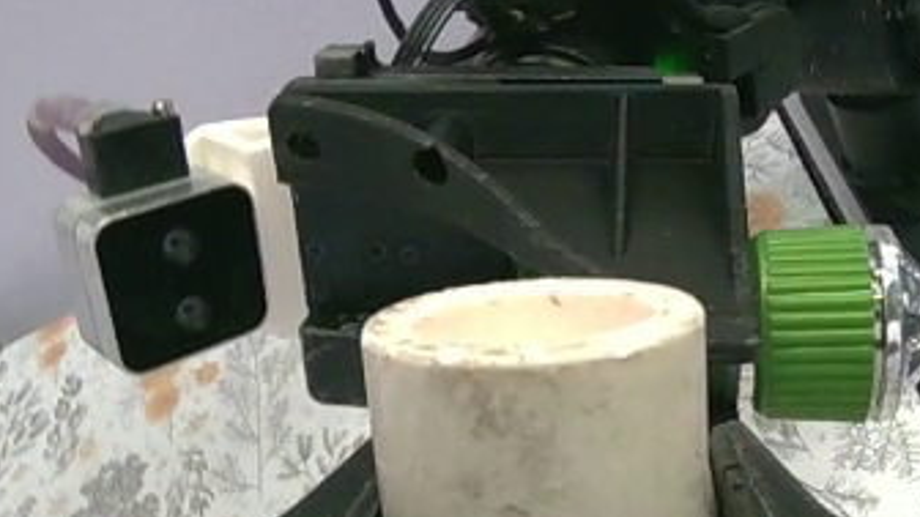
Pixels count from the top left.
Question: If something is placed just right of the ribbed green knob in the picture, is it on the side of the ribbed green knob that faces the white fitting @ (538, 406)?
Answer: no

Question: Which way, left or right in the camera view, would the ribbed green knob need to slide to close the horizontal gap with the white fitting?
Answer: left

